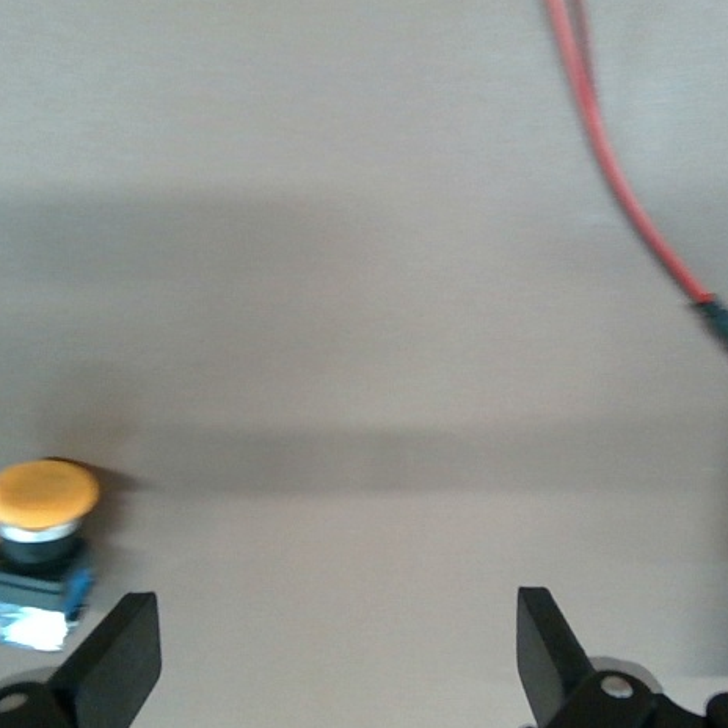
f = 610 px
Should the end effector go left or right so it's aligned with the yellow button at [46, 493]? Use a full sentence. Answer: The lateral correction needed for the yellow button at [46, 493] is to the left.
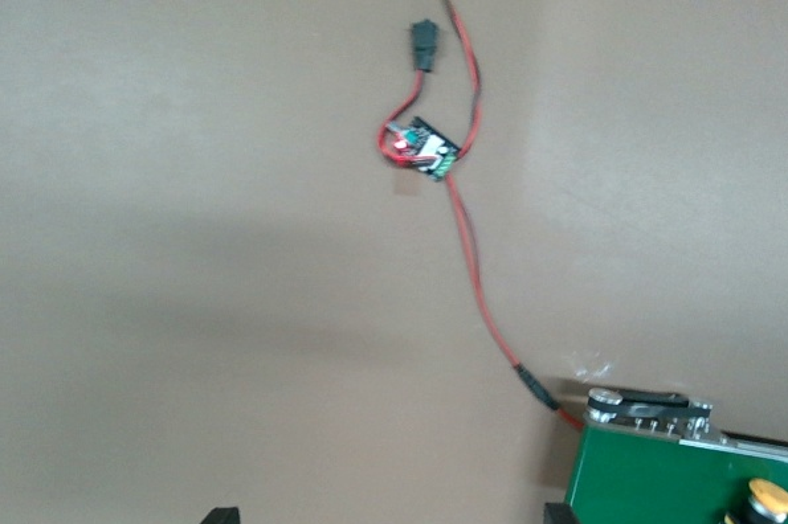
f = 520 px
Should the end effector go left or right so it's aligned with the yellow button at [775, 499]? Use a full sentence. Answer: The lateral correction needed for the yellow button at [775, 499] is to the right.
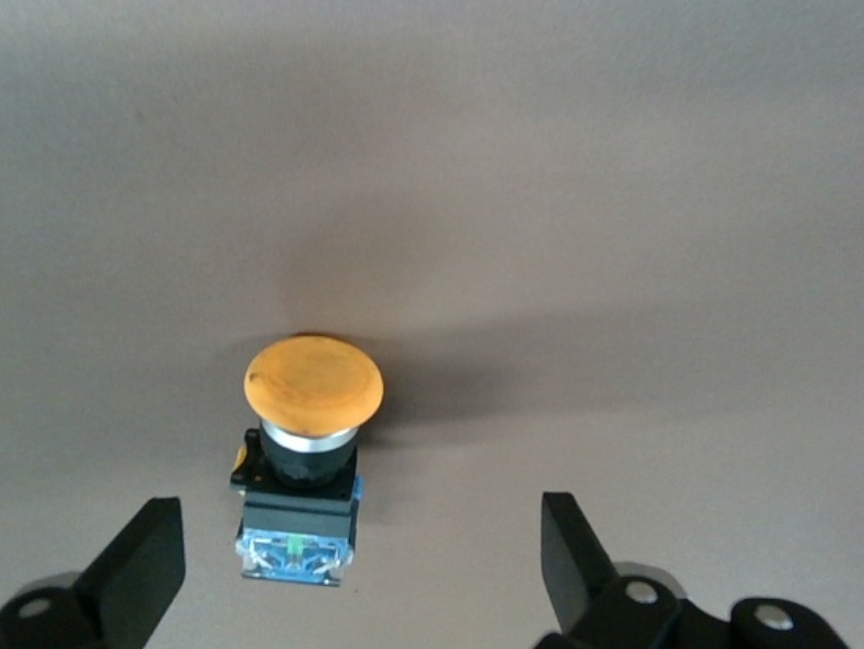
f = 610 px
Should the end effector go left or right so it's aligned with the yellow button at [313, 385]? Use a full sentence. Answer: The lateral correction needed for the yellow button at [313, 385] is to the left.
